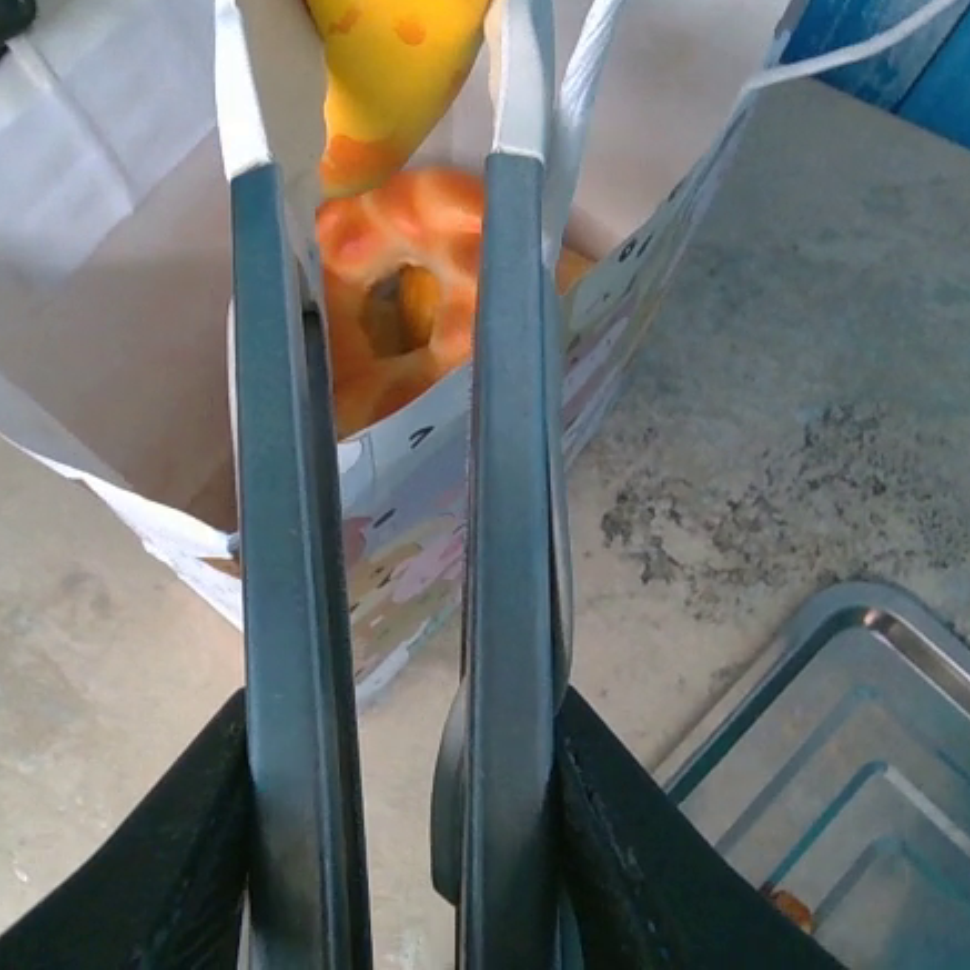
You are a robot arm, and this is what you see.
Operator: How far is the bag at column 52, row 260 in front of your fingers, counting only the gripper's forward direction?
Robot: 5.9 inches
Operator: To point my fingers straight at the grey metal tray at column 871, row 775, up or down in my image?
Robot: down
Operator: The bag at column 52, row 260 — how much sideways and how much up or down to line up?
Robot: 3.6 inches to the left, 0.3 inches up
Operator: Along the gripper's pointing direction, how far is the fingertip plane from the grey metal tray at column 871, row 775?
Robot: 7.9 inches
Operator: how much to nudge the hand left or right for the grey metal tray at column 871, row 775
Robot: 8.2 inches to the right
